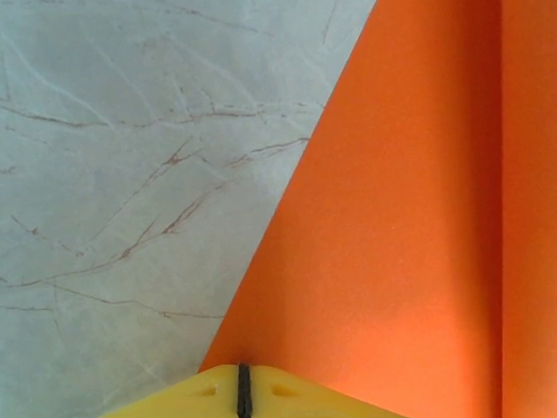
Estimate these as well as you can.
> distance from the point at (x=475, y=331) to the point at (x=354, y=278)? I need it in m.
0.033 m.
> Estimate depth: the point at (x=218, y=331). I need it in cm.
8.7 cm.
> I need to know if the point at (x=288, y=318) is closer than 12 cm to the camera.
Yes.
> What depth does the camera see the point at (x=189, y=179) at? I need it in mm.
76 mm.
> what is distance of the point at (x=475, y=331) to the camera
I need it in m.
0.102 m.
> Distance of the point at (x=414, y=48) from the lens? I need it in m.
0.078 m.
